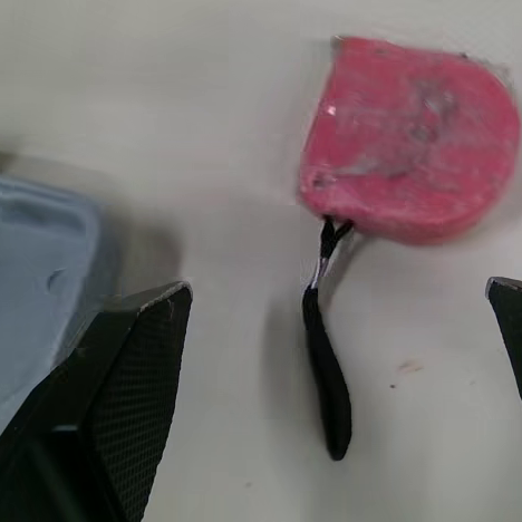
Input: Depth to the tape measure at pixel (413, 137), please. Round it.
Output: Approx. 0.13 meters.
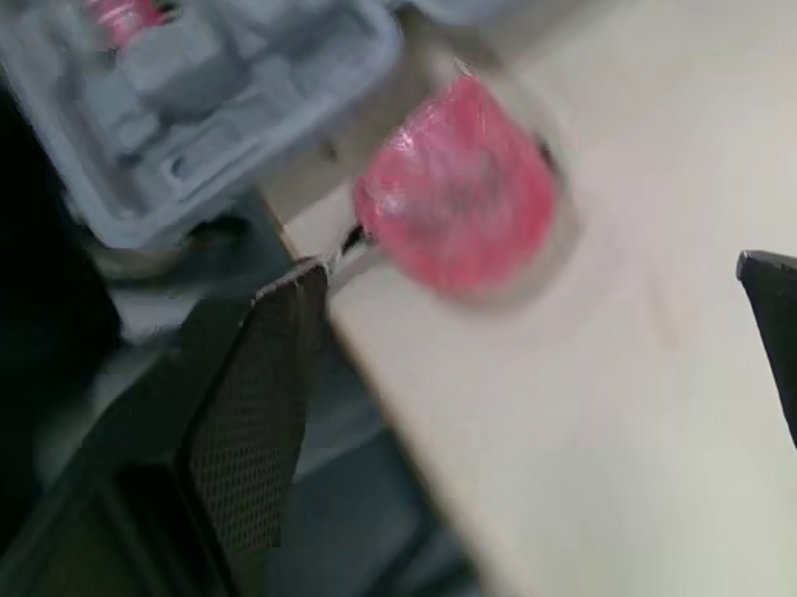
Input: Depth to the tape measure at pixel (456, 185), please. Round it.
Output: Approx. 0.19 meters.
